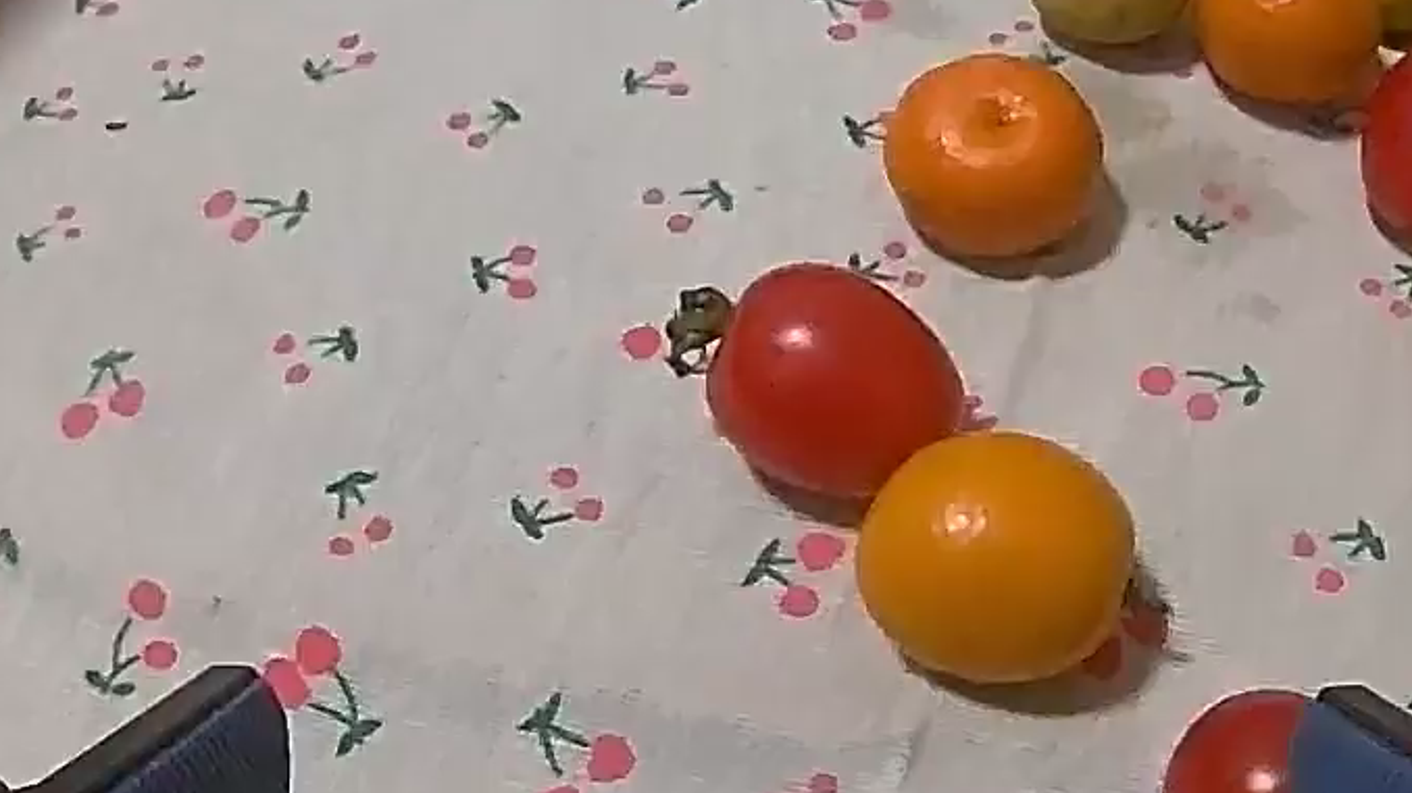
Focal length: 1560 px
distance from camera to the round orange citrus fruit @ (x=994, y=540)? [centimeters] It's about 19.1 cm away.
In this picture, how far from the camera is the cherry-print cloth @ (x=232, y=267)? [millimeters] It's roughly 251 mm from the lens.
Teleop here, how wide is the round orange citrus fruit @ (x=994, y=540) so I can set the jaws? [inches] 1.4 in wide.
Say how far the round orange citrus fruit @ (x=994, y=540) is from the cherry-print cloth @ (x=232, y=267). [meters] I get 0.139 m.
